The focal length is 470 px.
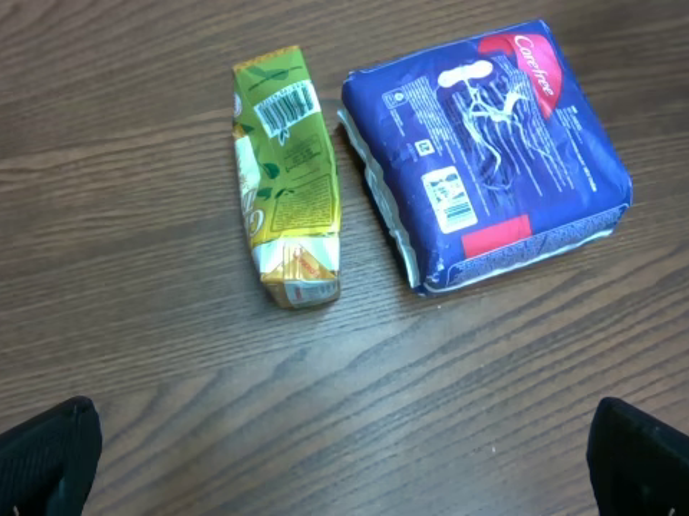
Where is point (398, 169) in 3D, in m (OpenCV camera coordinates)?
(0.028, -0.046, 0.243)

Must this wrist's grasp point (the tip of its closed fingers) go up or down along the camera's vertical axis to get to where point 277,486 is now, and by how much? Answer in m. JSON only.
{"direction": "down", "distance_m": 0.087}

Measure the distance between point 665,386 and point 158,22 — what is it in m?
0.401

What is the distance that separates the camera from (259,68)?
9.72 inches

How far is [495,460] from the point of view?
0.837ft

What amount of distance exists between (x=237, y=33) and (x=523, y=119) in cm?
20.4

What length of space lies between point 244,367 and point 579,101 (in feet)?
0.773

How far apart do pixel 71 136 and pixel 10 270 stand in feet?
0.299

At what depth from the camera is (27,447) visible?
70mm

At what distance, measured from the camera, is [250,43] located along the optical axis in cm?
32.2

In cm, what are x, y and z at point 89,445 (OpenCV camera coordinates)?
(-4.7, 3.5, 8.5)

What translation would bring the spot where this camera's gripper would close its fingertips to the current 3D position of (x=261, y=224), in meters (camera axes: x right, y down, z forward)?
(-0.039, -0.051, 0.139)

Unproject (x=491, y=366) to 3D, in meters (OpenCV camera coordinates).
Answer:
(0.085, 0.062, 0.269)

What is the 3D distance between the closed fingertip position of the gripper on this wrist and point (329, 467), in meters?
0.172

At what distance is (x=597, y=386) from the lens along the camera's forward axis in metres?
0.271

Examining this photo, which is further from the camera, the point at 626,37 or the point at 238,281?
the point at 626,37

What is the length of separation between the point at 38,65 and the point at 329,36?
0.650 feet

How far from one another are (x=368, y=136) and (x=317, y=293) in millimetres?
90

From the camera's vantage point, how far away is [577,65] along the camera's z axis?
0.335 metres

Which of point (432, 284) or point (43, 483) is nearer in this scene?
point (43, 483)

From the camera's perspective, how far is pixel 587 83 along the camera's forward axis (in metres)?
0.331

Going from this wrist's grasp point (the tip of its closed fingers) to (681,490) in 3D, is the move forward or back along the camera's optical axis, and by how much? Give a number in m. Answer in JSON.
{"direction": "back", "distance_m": 0.030}

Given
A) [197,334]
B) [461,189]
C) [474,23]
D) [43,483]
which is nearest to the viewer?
[43,483]

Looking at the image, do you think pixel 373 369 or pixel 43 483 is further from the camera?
pixel 373 369

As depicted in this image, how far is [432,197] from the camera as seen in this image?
23.6 cm

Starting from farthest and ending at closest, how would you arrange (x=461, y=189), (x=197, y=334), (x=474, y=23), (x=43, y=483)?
(x=474, y=23)
(x=197, y=334)
(x=461, y=189)
(x=43, y=483)

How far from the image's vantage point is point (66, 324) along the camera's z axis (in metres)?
0.260
